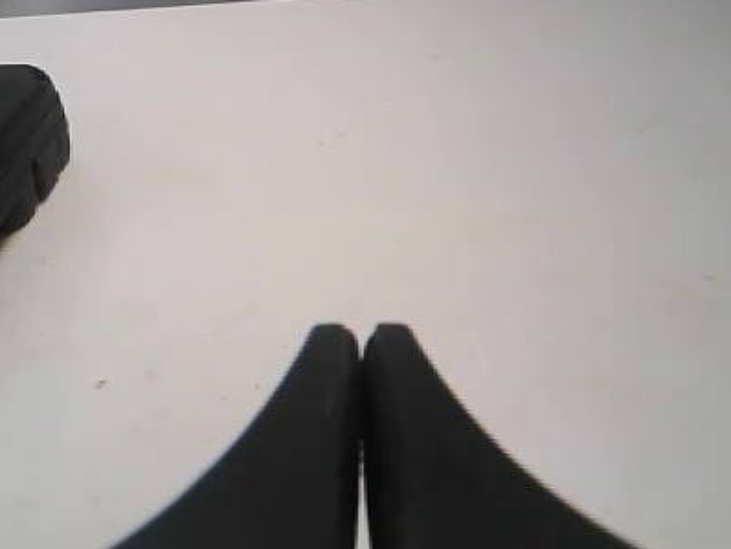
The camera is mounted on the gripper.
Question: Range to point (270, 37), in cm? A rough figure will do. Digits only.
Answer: 60

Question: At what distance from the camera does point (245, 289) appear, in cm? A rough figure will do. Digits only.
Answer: 41

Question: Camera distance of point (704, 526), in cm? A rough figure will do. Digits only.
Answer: 31

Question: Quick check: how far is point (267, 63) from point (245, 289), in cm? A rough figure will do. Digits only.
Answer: 22

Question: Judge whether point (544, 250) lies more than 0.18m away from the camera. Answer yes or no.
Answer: Yes

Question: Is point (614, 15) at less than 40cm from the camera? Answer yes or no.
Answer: No

